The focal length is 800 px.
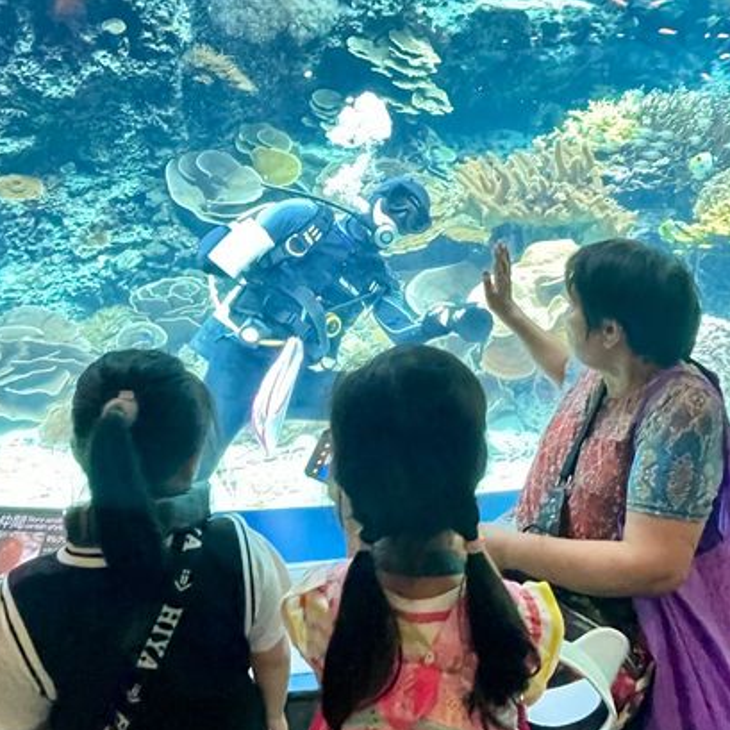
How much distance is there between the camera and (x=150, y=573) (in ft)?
3.89

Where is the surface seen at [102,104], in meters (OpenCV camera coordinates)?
(-1.54, -1.53, 4.59)

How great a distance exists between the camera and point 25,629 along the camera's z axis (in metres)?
1.19

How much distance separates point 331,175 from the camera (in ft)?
16.6

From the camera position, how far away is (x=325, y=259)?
2.72 meters

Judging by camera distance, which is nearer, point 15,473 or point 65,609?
point 65,609

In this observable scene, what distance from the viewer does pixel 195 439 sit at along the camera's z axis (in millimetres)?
1239

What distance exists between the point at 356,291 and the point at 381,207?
33cm

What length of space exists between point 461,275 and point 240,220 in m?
2.25

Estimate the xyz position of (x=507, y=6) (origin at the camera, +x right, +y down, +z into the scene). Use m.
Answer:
(1.00, -2.50, 5.38)

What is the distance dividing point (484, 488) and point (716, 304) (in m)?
2.73

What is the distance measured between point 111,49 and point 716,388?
161 inches

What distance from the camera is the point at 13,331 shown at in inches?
174

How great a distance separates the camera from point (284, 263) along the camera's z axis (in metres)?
2.65

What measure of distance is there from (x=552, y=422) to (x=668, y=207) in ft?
13.6

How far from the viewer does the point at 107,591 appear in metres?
1.19

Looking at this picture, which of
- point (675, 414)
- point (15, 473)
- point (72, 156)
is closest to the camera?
point (675, 414)

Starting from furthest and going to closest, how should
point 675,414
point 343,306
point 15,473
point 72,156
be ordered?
point 72,156 > point 15,473 > point 343,306 > point 675,414

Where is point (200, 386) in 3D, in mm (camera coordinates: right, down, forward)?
(-254, 31, 1251)

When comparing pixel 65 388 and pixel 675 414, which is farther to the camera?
pixel 65 388

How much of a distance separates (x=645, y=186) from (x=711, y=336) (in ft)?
4.68

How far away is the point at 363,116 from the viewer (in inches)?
204

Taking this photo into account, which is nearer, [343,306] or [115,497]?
[115,497]
